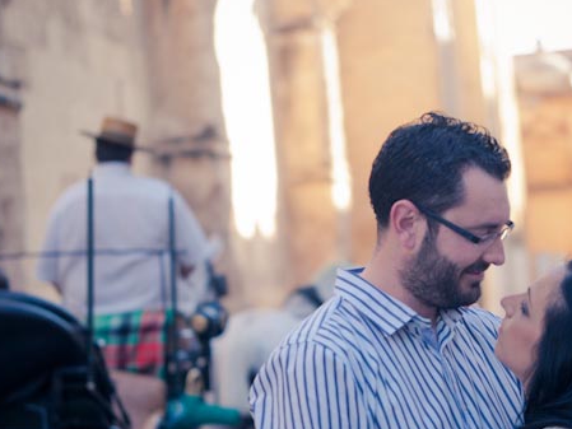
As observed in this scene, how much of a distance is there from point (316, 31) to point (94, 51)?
5628 mm

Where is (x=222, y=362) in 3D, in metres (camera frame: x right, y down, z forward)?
(-0.40, 0.94, 8.56)

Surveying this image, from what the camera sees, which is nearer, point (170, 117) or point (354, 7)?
point (170, 117)

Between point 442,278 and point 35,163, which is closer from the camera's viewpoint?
point 442,278

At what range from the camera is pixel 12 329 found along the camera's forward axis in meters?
4.68

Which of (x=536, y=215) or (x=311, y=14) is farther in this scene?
(x=536, y=215)

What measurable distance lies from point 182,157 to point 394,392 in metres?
11.5

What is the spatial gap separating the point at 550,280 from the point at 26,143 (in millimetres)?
8673

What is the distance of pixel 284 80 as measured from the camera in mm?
17617

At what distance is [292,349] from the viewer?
2.38 meters

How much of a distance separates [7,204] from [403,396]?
658 centimetres

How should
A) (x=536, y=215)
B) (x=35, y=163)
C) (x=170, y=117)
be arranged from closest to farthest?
1. (x=35, y=163)
2. (x=170, y=117)
3. (x=536, y=215)

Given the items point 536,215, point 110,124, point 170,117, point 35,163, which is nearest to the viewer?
point 110,124

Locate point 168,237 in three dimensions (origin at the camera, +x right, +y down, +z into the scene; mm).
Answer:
(-562, 110, 6512)

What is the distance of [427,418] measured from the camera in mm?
2444

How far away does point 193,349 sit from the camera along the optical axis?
21.4ft

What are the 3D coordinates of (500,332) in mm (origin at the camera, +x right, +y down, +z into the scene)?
(407, 225, 2554)

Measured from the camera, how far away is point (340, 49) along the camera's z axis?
22.6 m

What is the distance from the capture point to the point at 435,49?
2209 centimetres

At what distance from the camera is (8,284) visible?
7154 millimetres

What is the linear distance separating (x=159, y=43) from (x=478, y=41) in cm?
1353

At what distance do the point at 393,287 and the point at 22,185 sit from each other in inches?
260

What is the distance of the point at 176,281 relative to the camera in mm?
6477
